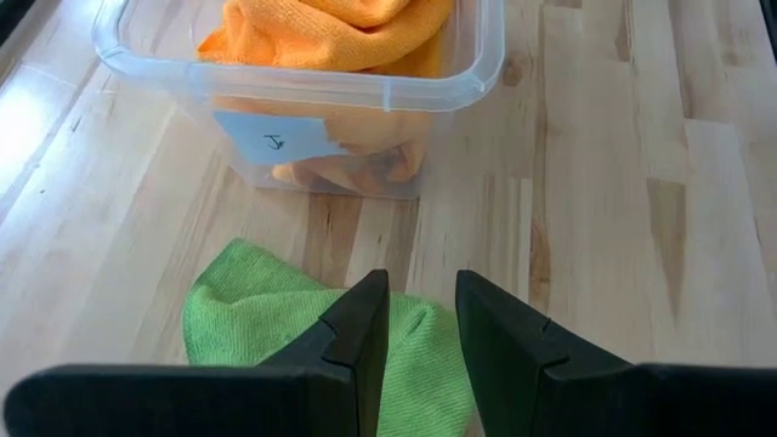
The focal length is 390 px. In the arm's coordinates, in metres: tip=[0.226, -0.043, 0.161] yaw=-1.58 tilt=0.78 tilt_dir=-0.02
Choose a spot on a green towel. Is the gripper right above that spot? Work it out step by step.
Green towel: pixel (262, 322)
Where the gripper would land: (407, 347)
Error right in the picture ~ -0.087 m
Error up in the picture ~ 0.015 m
Picture right, in the arm's axes = (cos(yaw), sin(yaw)) = (cos(-1.58), sin(-1.58)) = (-0.009, -1.000)
Picture up, in the arm's axes = (-sin(yaw), cos(yaw)) = (1.000, -0.009)
Move = error right * picture right + error up * picture up = -0.087 * (-0.009, -1.000) + 0.015 * (1.000, -0.009) = (0.016, 0.087) m
New position = tip + move = (0.226, -0.043) + (0.016, 0.087) = (0.242, 0.044) m
Distance to move = sqrt(0.016**2 + 0.087**2) = 0.088 m
Lined up (within 0.02 m)? 0.088 >= 0.02, so no
